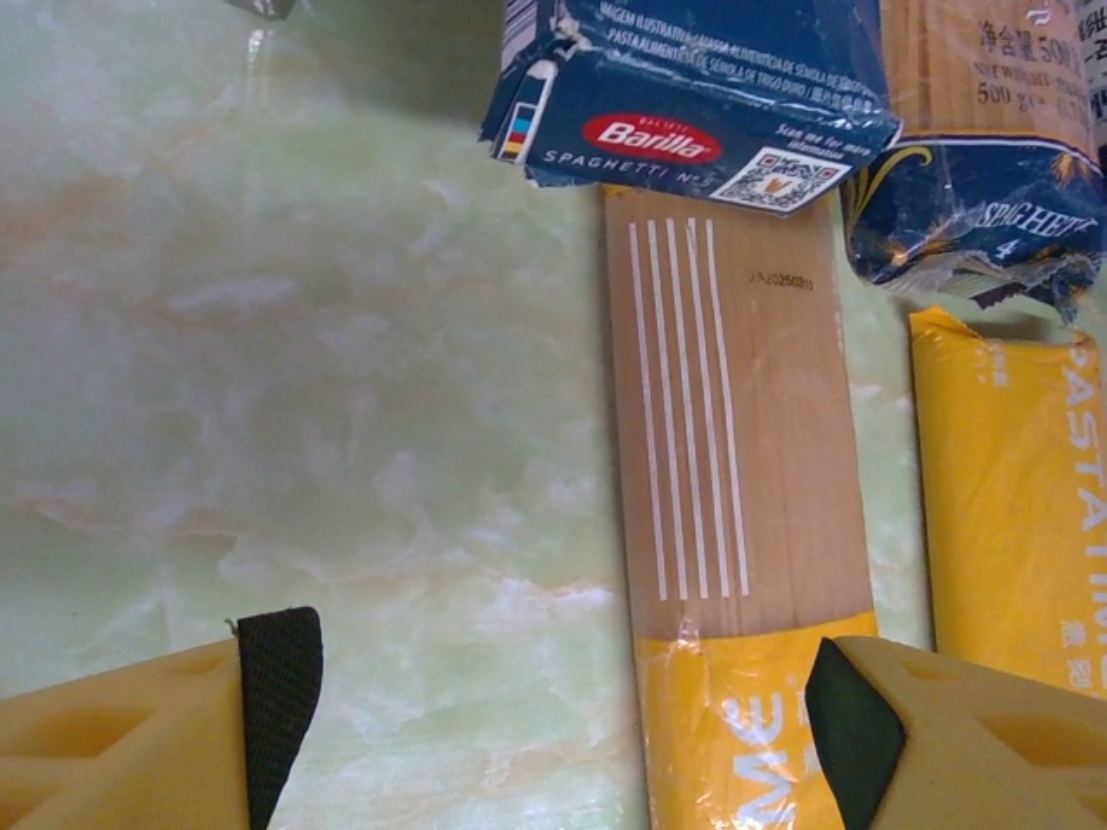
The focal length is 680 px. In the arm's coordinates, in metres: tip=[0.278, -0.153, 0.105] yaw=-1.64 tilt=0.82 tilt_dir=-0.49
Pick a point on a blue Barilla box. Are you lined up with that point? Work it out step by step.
Blue Barilla box: pixel (739, 102)
Going straight down, the gripper lands at: (423, 596)
Offset right in the picture ≈ 0.028 m
Offset up in the picture ≈ 0.086 m
Picture right, in the arm's axes = (cos(yaw), sin(yaw)) = (cos(-1.64), sin(-1.64)) = (-0.069, -0.998)
Picture up, in the arm's axes = (-sin(yaw), cos(yaw)) = (0.998, -0.069)
Move = offset right × picture right + offset up × picture up = 0.028 × (-0.069, -0.998) + 0.086 × (0.998, -0.069) = (0.084, -0.034) m
Goal = tip + move = (0.278, -0.153) + (0.084, -0.034) = (0.362, -0.187) m
Length of the move = √(0.084² + (-0.034)²) = 0.091 m
Lined up (within 0.02 m)? 0.091 ≥ 0.02, so no
